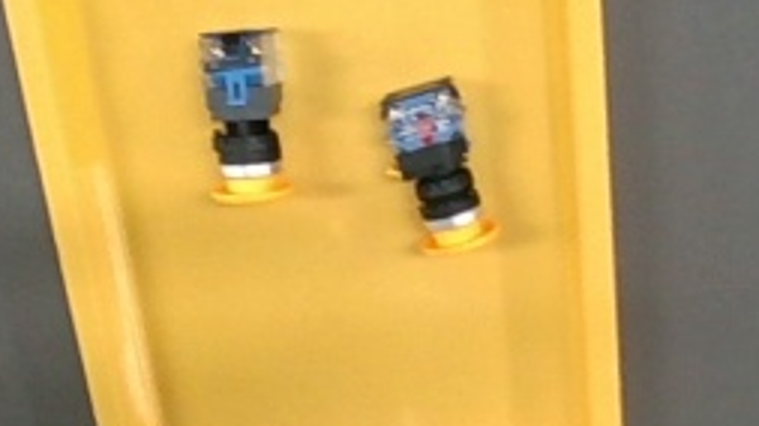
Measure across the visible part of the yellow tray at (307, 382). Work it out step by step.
Actual span ≈ 26.4 cm
Edges: (55, 227), (606, 190)
Span in pixels = sqrt((606 - 55)^2 + (227 - 190)^2) = 552 px
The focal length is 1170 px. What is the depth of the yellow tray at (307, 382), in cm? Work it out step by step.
Depth = focal length * actual span / span in pixels = 1170 * 26.4 / 552 = 56.0 cm
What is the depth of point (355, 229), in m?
0.580
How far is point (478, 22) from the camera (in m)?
0.541
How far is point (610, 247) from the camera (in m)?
0.548
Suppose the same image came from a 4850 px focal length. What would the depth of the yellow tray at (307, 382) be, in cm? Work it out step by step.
Depth = focal length * actual span / span in pixels = 4850 * 26.4 / 552 = 232.0 cm
